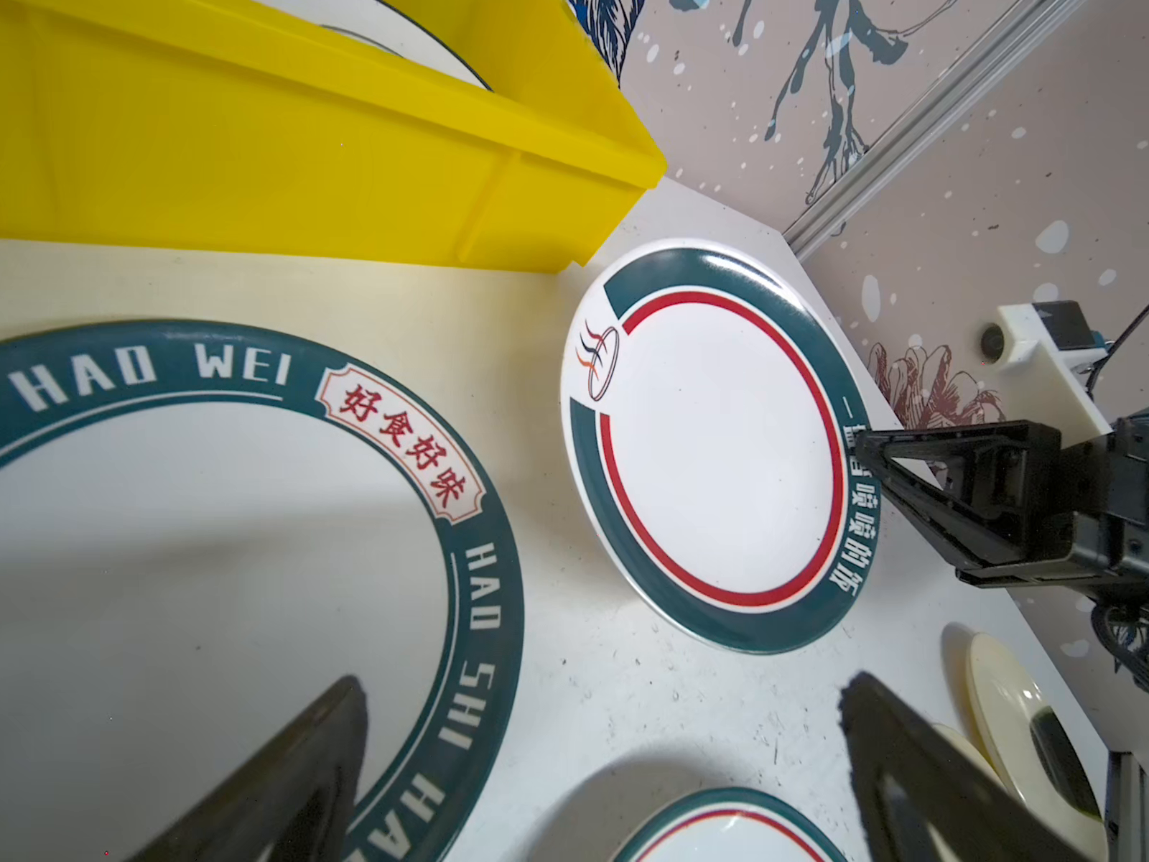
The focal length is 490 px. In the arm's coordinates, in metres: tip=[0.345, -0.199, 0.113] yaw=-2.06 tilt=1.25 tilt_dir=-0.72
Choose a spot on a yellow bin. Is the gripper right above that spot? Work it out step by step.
Yellow bin: at (177, 123)
Spot straight below the gripper: (433, 766)
Offset right in the picture ≈ -0.135 m
Offset up in the picture ≈ 0.146 m
Picture right, in the arm's axes = (cos(yaw), sin(yaw)) = (cos(-2.06), sin(-2.06)) = (-0.470, -0.883)
Picture up, in the arm's axes = (-sin(yaw), cos(yaw)) = (0.883, -0.470)
Move = offset right · picture right + offset up · picture up = -0.135 · (-0.470, -0.883) + 0.146 · (0.883, -0.470) = (0.192, 0.051) m
Goal = tip + move = (0.345, -0.199) + (0.192, 0.051) = (0.537, -0.148) m
Length of the move = √(0.192² + 0.051²) = 0.199 m
Lined up (within 0.02 m)? 0.199 ≥ 0.02, so no
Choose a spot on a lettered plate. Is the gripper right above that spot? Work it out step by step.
Lettered plate: at (732, 824)
Spot straight below the gripper: (433, 766)
Offset right in the picture ≈ 0.118 m
Offset up in the picture ≈ -0.012 m
Picture right, in the arm's axes = (cos(yaw), sin(yaw)) = (cos(-2.06), sin(-2.06)) = (-0.470, -0.883)
Picture up, in the arm's axes = (-sin(yaw), cos(yaw)) = (0.883, -0.470)
Move = offset right · picture right + offset up · picture up = 0.118 · (-0.470, -0.883) + (-0.012) · (0.883, -0.470) = (-0.066, -0.099) m
Goal = tip + move = (0.345, -0.199) + (-0.066, -0.099) = (0.279, -0.298) m
Length of the move = √((-0.066)² + (-0.099)²) = 0.119 m
Lined up (within 0.02 m)? 0.119 ≥ 0.02, so no
